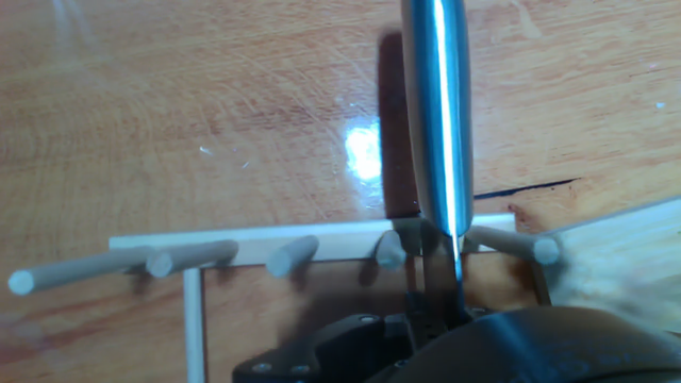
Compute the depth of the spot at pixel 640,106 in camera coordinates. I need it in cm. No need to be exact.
27
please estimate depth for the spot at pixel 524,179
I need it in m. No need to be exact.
0.27
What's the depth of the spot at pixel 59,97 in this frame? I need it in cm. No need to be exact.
28
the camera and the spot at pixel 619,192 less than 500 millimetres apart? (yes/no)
yes
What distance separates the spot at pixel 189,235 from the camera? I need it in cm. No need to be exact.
27
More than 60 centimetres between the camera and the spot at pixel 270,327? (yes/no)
no
